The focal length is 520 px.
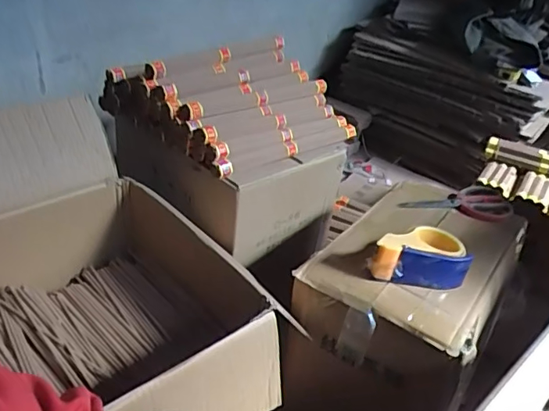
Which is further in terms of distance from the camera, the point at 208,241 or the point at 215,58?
the point at 215,58

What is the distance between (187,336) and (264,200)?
29.3cm

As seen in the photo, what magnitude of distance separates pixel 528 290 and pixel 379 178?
0.647m

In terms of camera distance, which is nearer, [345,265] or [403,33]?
[345,265]

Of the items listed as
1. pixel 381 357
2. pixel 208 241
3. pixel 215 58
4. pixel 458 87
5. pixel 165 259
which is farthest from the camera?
pixel 458 87

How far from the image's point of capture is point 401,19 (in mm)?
1920

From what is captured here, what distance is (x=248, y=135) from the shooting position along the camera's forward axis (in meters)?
0.963

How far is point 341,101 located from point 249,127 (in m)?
1.048

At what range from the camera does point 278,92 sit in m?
1.060

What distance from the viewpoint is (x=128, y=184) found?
94.3 centimetres

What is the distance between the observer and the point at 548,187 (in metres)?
1.348

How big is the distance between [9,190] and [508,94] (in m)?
1.452

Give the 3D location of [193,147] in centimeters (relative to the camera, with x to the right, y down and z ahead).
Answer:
(-14.9, -10.7, 95.2)

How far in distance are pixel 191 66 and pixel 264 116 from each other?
0.184m

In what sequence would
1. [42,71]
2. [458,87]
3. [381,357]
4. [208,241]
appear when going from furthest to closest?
[458,87]
[42,71]
[208,241]
[381,357]

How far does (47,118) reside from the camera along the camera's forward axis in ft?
2.865

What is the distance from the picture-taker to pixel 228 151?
0.928 metres

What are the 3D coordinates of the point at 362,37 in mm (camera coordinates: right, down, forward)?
(314, -601, 1849)

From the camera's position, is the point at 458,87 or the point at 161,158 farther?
the point at 458,87

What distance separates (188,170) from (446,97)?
1126 mm

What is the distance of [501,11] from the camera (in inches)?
66.00

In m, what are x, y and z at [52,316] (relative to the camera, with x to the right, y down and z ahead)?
(-0.361, 0.181, 0.845)

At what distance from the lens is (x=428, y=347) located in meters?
0.712
